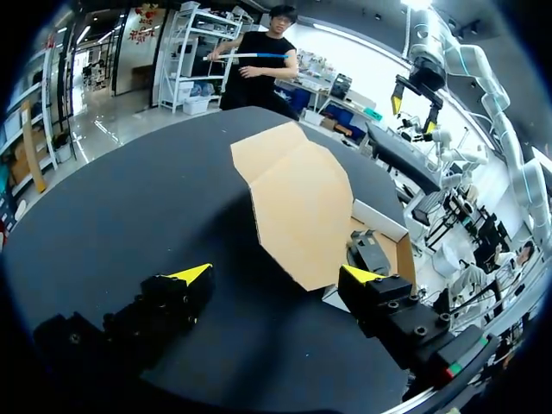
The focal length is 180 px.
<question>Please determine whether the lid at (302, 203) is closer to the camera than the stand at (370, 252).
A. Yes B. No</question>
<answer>A.</answer>
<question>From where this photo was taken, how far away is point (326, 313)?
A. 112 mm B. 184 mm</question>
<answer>B.</answer>
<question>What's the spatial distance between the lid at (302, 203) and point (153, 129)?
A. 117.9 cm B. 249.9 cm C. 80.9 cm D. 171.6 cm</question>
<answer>B.</answer>
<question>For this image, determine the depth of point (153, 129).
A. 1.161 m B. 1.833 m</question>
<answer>B.</answer>
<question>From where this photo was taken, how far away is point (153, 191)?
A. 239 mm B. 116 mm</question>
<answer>A.</answer>
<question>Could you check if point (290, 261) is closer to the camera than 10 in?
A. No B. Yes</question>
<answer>B.</answer>
